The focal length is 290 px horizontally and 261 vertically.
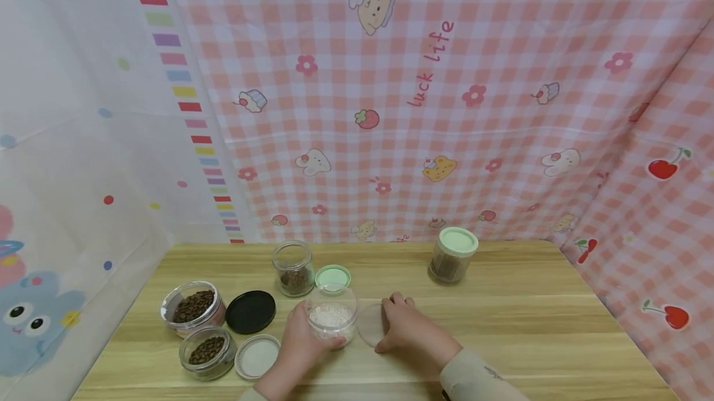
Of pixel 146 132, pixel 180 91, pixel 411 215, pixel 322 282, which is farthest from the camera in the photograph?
pixel 411 215

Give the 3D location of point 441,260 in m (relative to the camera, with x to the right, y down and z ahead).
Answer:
(0.178, 0.140, 0.610)

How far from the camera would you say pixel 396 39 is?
43.6 cm

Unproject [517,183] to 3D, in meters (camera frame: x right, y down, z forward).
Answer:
(0.357, -0.043, 0.647)

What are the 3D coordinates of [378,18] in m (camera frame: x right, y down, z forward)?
(0.030, -0.286, 0.410)

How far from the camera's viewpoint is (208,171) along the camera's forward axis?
593 mm

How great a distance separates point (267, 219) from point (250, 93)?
1.093ft

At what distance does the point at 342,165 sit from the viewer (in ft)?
1.94

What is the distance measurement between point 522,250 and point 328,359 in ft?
1.82

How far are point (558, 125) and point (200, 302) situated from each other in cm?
78.8

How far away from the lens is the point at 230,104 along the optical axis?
48.0 cm

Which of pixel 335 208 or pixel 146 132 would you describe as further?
pixel 335 208

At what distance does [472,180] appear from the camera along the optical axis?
62.2 cm

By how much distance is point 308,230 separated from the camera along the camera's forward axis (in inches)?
28.46

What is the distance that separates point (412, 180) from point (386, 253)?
0.752 feet

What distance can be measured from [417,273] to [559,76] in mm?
506

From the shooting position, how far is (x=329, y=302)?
60.7 centimetres

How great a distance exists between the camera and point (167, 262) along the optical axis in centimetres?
69.2

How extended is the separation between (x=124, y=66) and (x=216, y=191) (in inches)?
11.18

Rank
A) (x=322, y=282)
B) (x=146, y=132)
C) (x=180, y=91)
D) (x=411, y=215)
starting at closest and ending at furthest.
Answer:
(x=180, y=91)
(x=146, y=132)
(x=322, y=282)
(x=411, y=215)

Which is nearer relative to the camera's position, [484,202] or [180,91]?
[180,91]

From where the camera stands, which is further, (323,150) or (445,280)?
(445,280)

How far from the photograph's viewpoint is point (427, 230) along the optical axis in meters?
0.74
